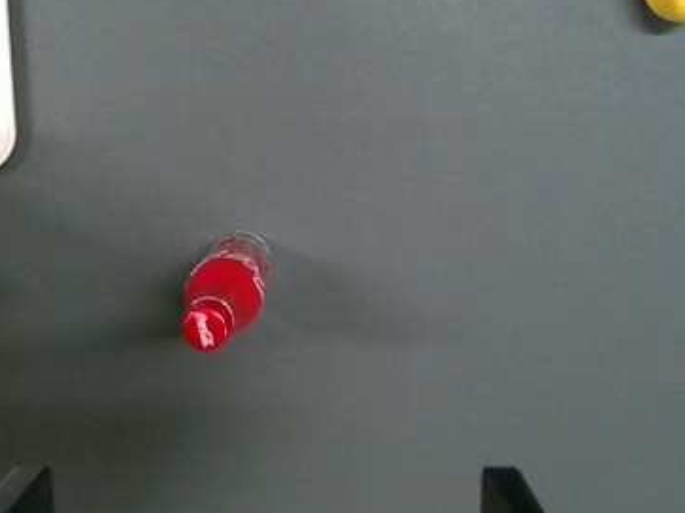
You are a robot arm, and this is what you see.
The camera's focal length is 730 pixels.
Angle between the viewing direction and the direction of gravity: 11 degrees
